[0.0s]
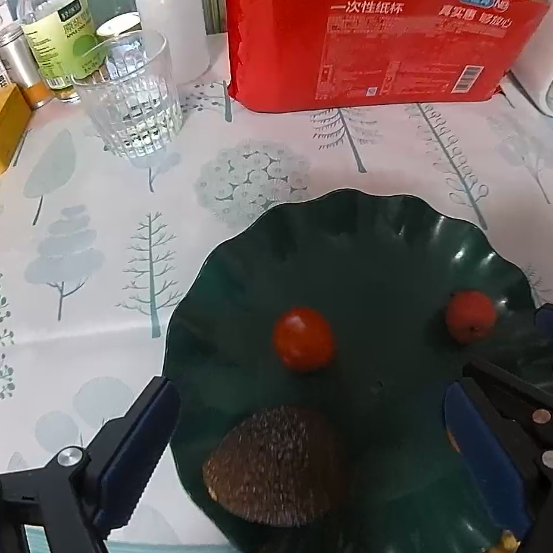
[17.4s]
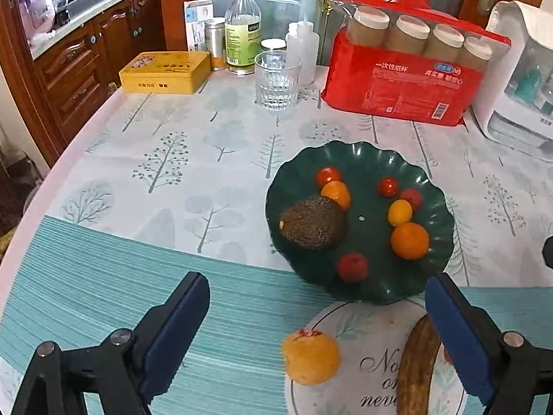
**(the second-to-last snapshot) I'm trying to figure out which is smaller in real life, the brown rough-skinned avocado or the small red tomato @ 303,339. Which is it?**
The small red tomato

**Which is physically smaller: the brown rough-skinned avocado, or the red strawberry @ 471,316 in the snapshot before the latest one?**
The red strawberry

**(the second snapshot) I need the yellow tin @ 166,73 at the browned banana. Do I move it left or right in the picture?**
Right

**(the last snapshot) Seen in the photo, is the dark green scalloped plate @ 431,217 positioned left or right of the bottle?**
Right

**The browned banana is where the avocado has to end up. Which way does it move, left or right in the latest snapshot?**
Right

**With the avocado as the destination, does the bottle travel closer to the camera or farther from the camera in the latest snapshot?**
Closer

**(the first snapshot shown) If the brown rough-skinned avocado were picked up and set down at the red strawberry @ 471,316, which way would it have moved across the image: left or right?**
Right

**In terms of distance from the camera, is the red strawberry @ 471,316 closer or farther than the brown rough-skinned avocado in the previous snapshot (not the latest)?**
Farther

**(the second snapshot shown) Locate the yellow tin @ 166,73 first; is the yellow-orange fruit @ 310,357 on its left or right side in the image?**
Right

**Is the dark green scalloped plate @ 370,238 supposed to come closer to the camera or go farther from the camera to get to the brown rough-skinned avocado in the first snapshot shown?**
Closer

